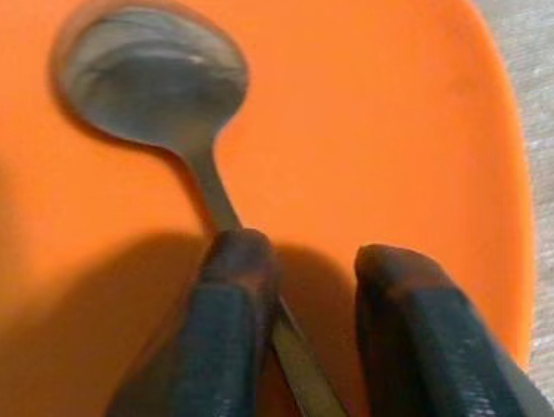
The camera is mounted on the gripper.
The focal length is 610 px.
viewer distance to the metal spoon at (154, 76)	0.14 m
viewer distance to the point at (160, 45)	0.15 m
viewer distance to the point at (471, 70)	0.16 m
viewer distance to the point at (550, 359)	0.12 m
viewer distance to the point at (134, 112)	0.14 m
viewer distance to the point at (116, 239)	0.12 m
